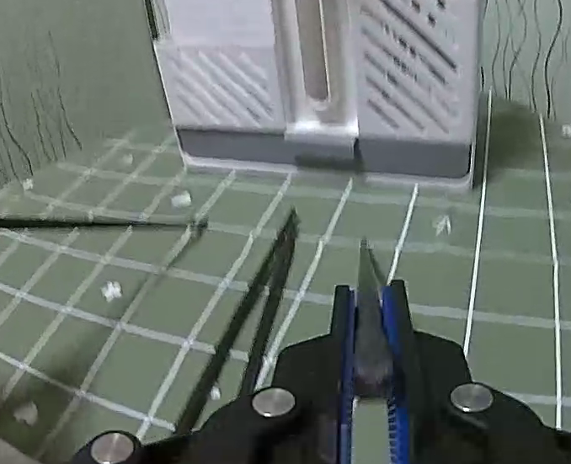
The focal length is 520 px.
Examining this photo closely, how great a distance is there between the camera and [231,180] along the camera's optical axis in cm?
40.4

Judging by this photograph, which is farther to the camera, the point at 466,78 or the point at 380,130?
the point at 380,130

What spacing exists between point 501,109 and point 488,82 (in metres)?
0.227

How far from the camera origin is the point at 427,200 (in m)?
0.346

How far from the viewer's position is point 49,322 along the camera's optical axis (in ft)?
1.012

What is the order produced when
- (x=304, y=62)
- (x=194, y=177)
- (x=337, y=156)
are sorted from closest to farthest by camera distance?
(x=304, y=62) < (x=337, y=156) < (x=194, y=177)

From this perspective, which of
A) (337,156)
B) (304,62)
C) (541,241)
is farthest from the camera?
(337,156)

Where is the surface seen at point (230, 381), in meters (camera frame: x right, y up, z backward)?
(-0.029, -0.076, -0.256)

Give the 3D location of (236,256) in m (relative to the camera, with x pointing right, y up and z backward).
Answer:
(-0.032, -0.016, -0.333)

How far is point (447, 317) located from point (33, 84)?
0.791 meters

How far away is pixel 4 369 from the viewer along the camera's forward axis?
28.1 centimetres

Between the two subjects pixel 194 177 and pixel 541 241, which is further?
pixel 194 177

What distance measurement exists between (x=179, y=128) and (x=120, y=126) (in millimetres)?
624

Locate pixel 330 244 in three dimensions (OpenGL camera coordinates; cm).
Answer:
(2.8, -0.8, -32.7)

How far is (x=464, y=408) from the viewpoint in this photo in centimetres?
7.8

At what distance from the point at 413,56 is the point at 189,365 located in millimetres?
226

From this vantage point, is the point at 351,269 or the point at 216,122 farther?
the point at 216,122

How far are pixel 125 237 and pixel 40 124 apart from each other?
1.901 feet

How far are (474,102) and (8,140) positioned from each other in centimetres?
75.6

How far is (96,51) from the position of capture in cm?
87.0

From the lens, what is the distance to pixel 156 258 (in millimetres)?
344

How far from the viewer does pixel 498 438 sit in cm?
7.0

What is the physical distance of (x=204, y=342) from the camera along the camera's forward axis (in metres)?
0.280
